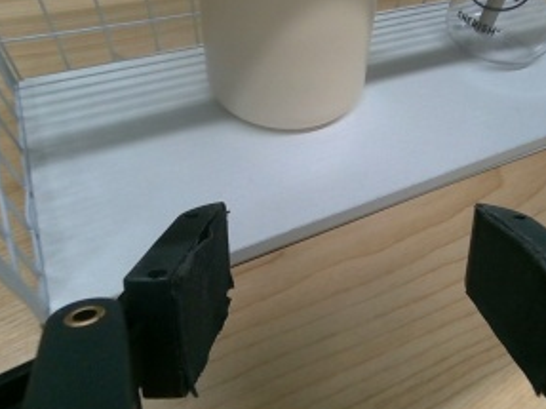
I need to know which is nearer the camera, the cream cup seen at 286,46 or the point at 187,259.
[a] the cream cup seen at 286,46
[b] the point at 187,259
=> [b]
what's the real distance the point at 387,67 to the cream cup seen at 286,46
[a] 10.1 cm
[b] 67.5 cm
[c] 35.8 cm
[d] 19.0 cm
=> [a]
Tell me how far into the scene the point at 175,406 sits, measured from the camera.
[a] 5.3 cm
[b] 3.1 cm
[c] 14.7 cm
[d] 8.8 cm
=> [c]
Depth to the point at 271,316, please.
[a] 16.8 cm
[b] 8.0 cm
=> [a]
